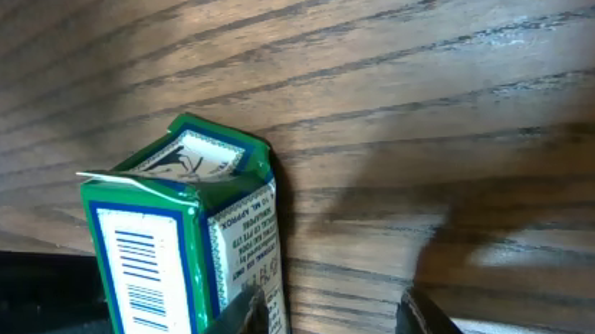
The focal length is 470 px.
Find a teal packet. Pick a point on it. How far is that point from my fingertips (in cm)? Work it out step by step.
Where the fingertips would meet: pixel (328, 312), depth ~ 9.5 cm
Teal packet: pixel (181, 205), depth ~ 8.0 cm
Forward = object depth - fingertip depth = 8.0 - 9.5 = -1.5 cm
Right of the fingertips ~ -2.5 cm
Down from the fingertips ~ -2.4 cm
Straight-line distance = sqrt(forward**2 + right**2 + down**2) = sqrt((-1.5)**2 + (-2.5)**2 + (-2.4)**2) = 3.8 cm
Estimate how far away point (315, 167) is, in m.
0.100
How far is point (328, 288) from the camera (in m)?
0.111
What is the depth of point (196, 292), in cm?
8.5
